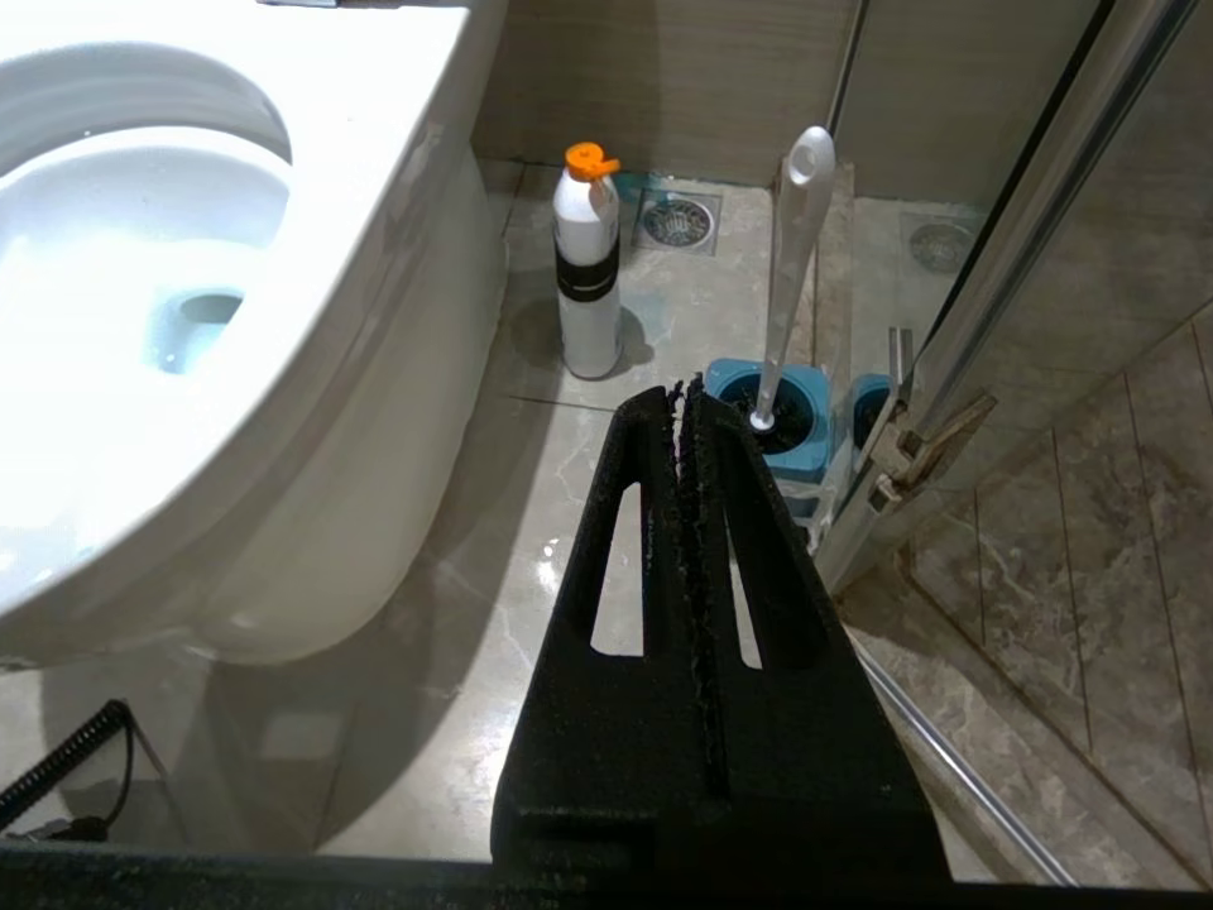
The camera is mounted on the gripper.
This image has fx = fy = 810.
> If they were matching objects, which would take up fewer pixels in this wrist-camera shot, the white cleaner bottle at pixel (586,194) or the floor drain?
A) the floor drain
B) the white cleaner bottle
A)
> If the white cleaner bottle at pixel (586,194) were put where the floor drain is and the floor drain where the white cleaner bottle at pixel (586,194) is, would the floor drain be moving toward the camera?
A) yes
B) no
A)
